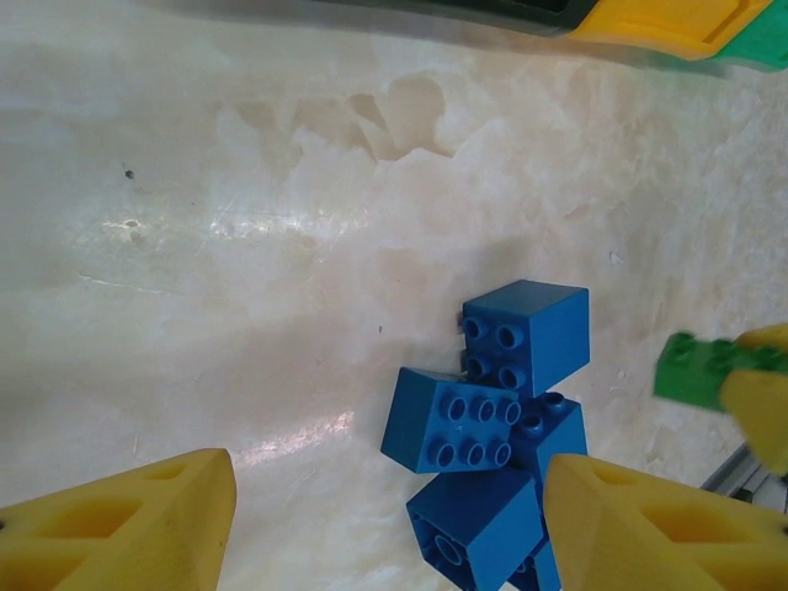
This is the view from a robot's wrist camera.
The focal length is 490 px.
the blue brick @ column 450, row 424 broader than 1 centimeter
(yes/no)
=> Yes
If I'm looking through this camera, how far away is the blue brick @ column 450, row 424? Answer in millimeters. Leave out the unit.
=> 166
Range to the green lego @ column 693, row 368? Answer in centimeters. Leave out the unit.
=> 21.3
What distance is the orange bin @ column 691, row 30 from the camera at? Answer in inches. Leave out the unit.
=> 8.0
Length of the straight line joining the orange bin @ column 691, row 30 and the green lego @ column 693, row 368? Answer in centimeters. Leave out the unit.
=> 14.6
